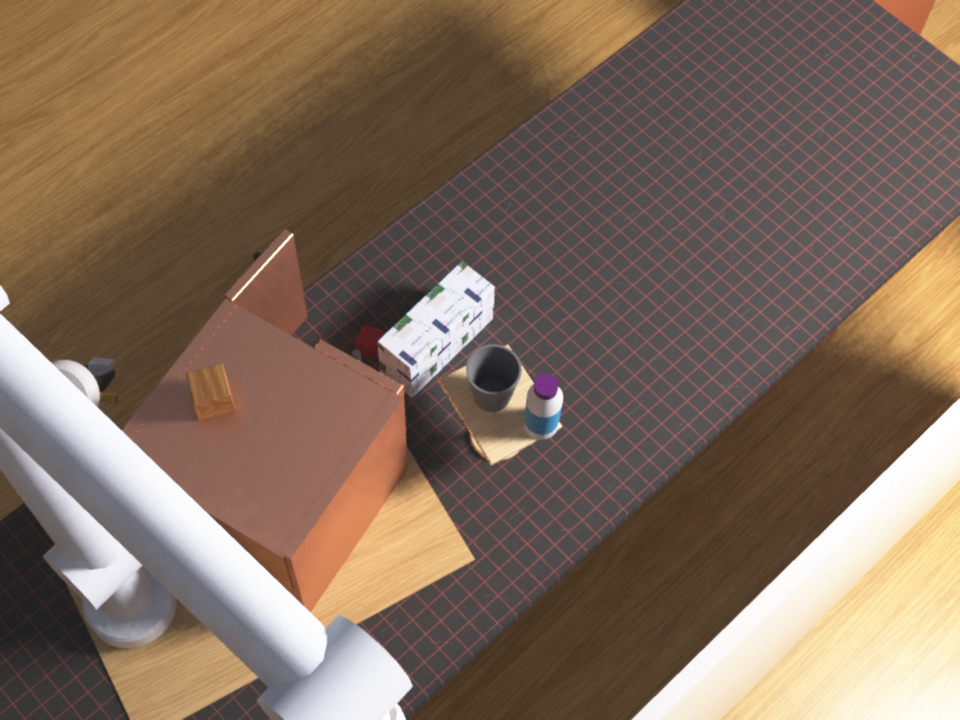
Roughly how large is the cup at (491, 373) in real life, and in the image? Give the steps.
Real size ≈ 8.3 cm
Opposite edges: (477, 405), (504, 346)
Apparent size = √((504 - 477)² + (405 - 346)²) = 65 px
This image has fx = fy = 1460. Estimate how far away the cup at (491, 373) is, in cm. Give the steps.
Distance = focal length · real size / apparent size = 1460 · 8.3 / 65 = 186.4 cm
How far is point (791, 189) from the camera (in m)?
2.196
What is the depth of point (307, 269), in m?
2.955
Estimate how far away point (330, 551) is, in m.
1.819
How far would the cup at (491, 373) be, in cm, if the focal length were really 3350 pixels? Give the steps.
Distance = focal length · real size / apparent size = 3350 · 8.3 / 65 = 427.8 cm
